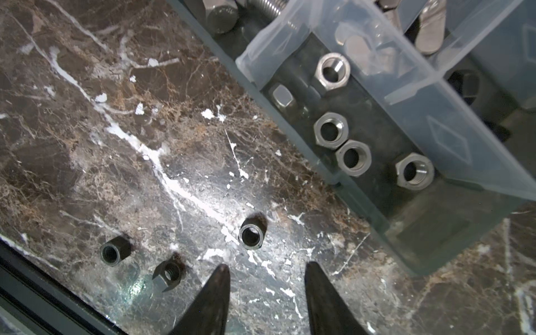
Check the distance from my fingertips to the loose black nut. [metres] 0.060 meters from the fingertips.
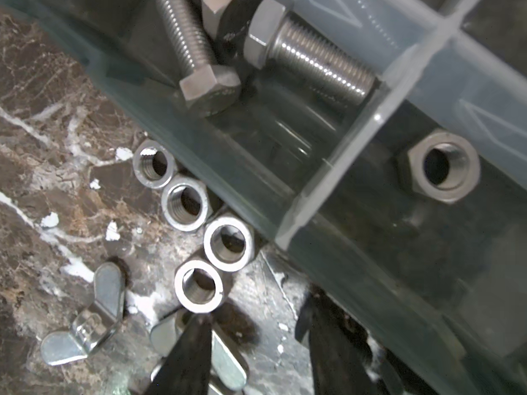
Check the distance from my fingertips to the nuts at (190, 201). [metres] 0.067 meters from the fingertips.
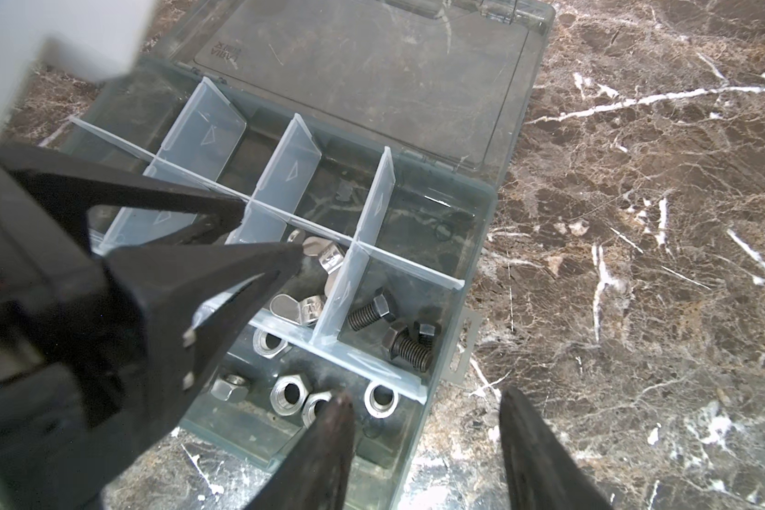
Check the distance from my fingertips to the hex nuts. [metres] 0.168 meters from the fingertips.
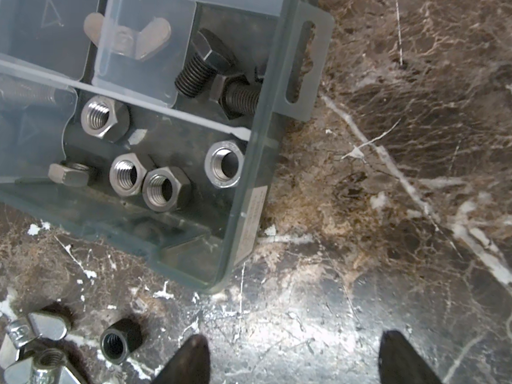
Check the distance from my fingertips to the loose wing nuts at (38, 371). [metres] 0.201 meters from the fingertips.
